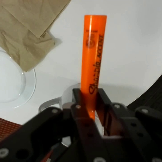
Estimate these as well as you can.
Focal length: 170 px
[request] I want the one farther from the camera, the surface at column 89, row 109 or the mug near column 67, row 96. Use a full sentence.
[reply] Of the surface at column 89, row 109 and the mug near column 67, row 96, the one with the larger depth is the mug near column 67, row 96.
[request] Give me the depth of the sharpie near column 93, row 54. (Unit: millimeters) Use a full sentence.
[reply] The sharpie near column 93, row 54 has a depth from the camera of 136 millimeters.
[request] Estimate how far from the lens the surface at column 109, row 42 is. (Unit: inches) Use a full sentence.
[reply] Looking through the camera, the surface at column 109, row 42 is about 14.1 inches away.
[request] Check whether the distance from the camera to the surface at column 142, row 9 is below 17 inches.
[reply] Yep.
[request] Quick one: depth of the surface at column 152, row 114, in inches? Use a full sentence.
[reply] The surface at column 152, row 114 lies at roughly 4.8 inches from the camera.
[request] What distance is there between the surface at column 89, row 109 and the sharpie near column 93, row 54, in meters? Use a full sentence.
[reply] As the crow flies, the surface at column 89, row 109 to the sharpie near column 93, row 54 is 0.053 meters.
